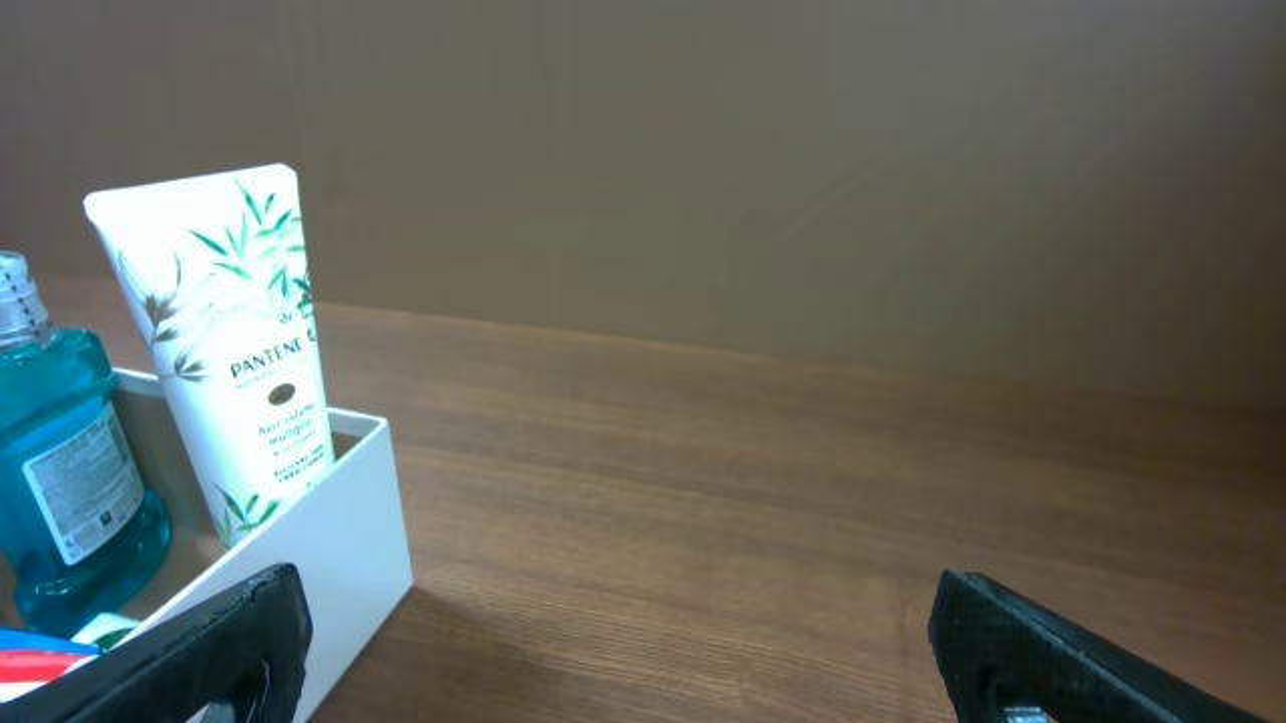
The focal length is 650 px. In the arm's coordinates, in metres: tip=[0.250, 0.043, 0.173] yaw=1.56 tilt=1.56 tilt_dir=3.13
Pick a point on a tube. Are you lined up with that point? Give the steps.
Tube: at (230, 344)
Spot straight below the gripper: below the image
Error right in the image ≈ -0.150 m
Error up in the image ≈ 0.146 m
Image right, in the arm's axes = (cos(yaw), sin(yaw)) = (cos(1.56), sin(1.56)) = (0.011, 1.000)
Image up, in the arm's axes = (-sin(yaw), cos(yaw)) = (-1.000, 0.011)
Move = error right × image right + error up × image up = -0.150 × (0.011, 1.000) + 0.146 × (-1.000, 0.011) = (-0.148, -0.148) m
Goal = tip + move = (0.250, 0.043) + (-0.148, -0.148) = (0.102, -0.105) m
Distance to move = √((-0.148)² + (-0.148)²) = 0.209 m
Lined up (within 0.02 m)? 0.209 ≥ 0.02, so no
